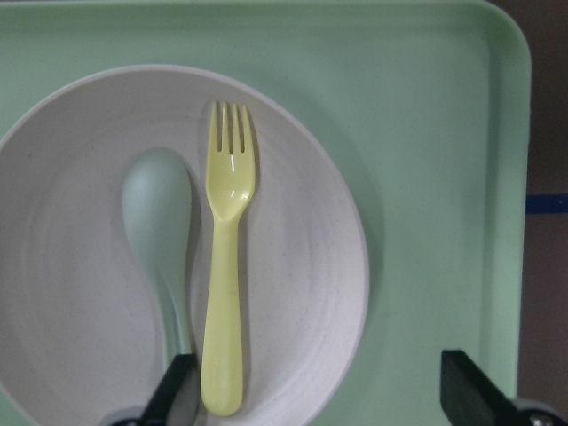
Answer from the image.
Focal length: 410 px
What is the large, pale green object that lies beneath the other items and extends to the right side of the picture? It is a tray with rounded corners.
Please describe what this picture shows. The picture shows a yellow fork and a pale green utensil resting on a round, off-white plate, which sits on a light green tray, with dark gripper fingers visible at the bottom edge.
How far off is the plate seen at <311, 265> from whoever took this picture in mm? 217mm
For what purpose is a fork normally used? A fork is normally used for picking up and eating food.
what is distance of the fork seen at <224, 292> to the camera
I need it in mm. 212mm
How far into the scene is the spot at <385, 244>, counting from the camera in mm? 220mm
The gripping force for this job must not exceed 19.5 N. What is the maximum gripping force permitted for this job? The maximum permitted gripping force is 19.5 N.
